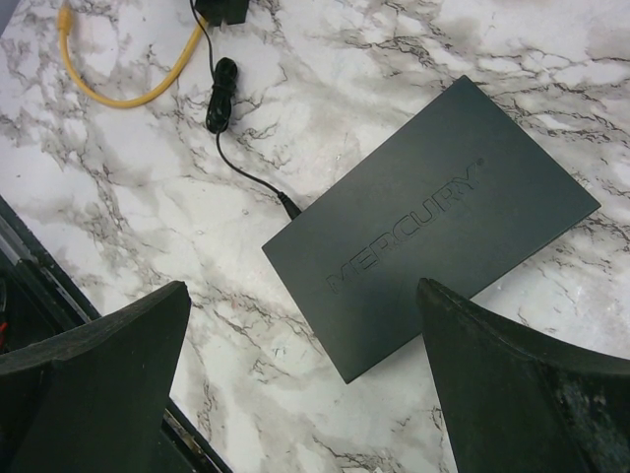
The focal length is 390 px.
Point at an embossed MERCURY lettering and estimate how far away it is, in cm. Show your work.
Position in the image: (409, 226)
Endpoints: (329, 287), (475, 175)
Size in the image = sqrt((475 - 329)^2 + (287 - 175)^2) = 184 px
Real size: about 10.1 cm
Distance from the camera = focal length * real size / size in the image = 390 * 10.1 / 184 = 21.4 cm
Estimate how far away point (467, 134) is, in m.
0.209
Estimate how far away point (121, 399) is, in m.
0.097
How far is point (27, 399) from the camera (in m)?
0.066
